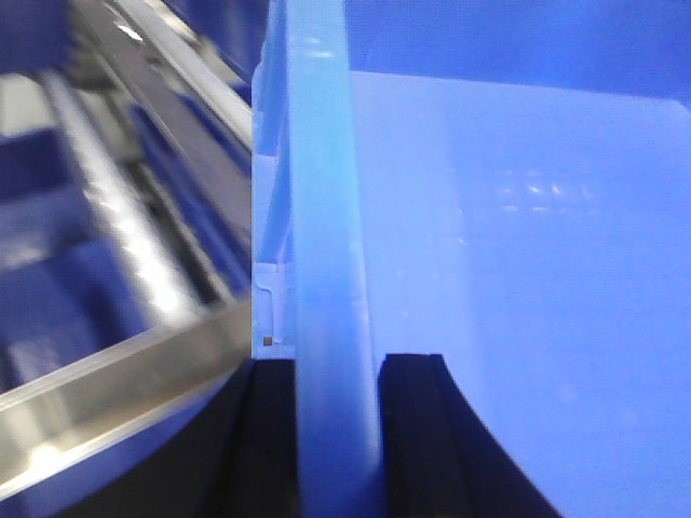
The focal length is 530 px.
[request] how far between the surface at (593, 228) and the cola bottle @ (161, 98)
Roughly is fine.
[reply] not in this picture
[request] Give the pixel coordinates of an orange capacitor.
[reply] no orange capacitor visible
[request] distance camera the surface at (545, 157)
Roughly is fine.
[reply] ~331 mm
